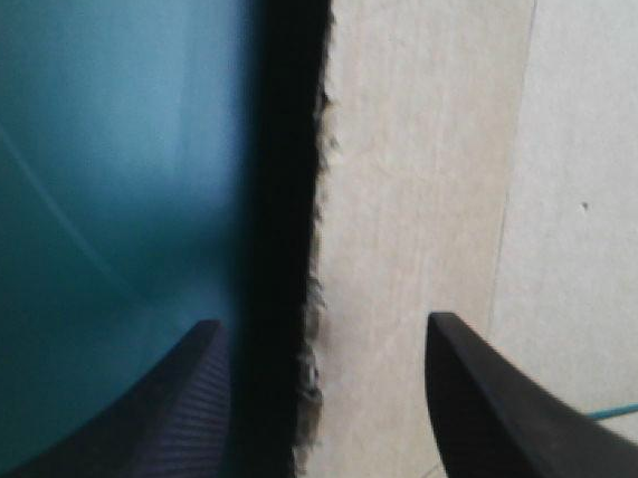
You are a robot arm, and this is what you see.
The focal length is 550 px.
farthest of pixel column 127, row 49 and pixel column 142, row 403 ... Pixel column 127, row 49
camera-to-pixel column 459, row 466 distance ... 10.0 cm
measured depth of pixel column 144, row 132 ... 14.0 cm
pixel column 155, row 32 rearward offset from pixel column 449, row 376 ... 3.4 cm
